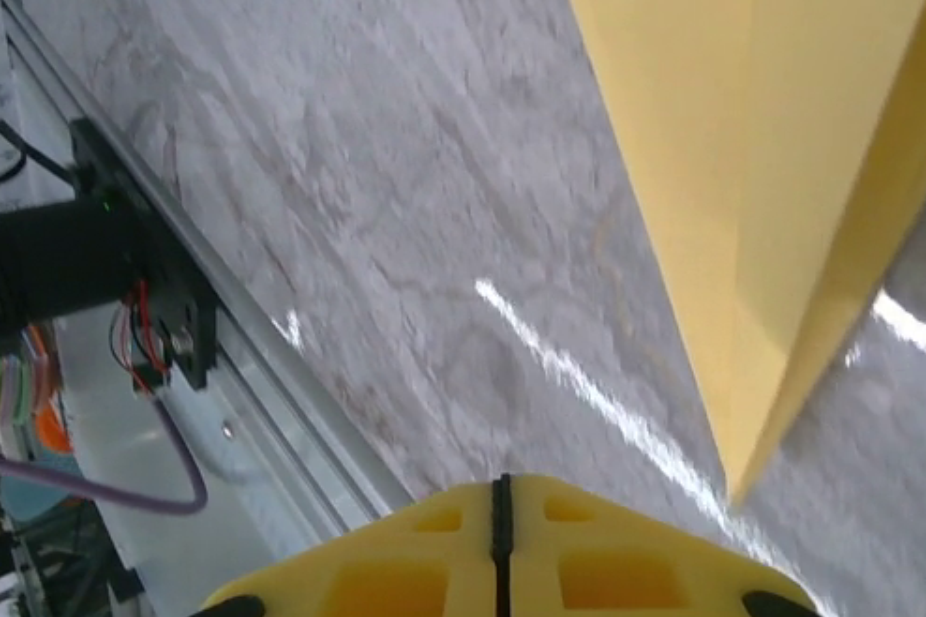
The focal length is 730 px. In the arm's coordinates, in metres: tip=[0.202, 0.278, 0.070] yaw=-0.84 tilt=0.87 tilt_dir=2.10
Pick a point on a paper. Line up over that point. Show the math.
Paper: at (775, 30)
Going straight down, the gripper lands at: (735, 379)
Offset right in the picture ≈ 0.000 m
Offset up in the picture ≈ 0.058 m
Picture right, in the arm's axes = (cos(yaw), sin(yaw)) = (cos(-0.84), sin(-0.84)) = (0.667, -0.745)
Picture up, in the arm's axes = (-sin(yaw), cos(yaw)) = (0.745, 0.667)
Move = offset right × picture right + offset up × picture up = 0.000 × (0.667, -0.745) + 0.058 × (0.745, 0.667) = (0.043, 0.039) m
New position = tip + move = (0.202, 0.278) + (0.043, 0.039) = (0.245, 0.317) m
Distance to move = √(0.043² + 0.039²) = 0.058 m
Lined up before the move (within 0.02 m)? 0.058 ≥ 0.02, so no
